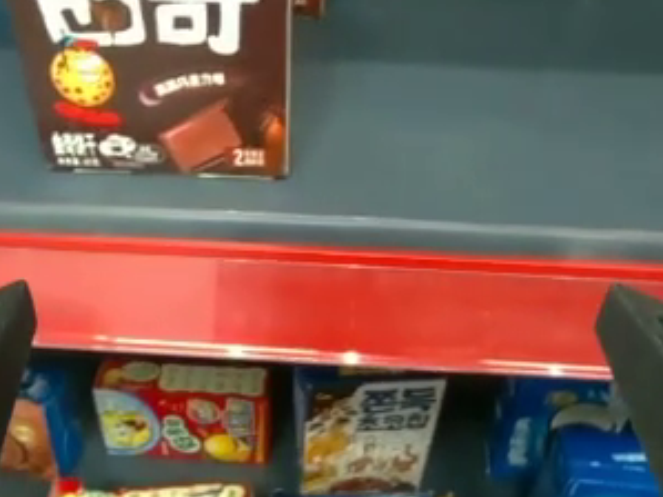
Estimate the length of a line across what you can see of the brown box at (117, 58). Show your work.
Actual span ≈ 8.5 cm
Edge pixels: (23, 58), (289, 58)
Span in the image = 289 − 23 = 266 px
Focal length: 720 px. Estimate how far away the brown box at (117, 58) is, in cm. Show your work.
Distance = focal length × actual span / span in the image = 720 × 8.5 / 266 = 23.0 cm
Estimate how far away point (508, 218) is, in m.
0.234
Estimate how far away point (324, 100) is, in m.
0.291
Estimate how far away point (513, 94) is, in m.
0.296
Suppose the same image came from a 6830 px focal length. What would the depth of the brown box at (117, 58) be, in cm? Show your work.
Distance = focal length × actual span / span in the image = 6830 × 8.5 / 266 = 218.3 cm
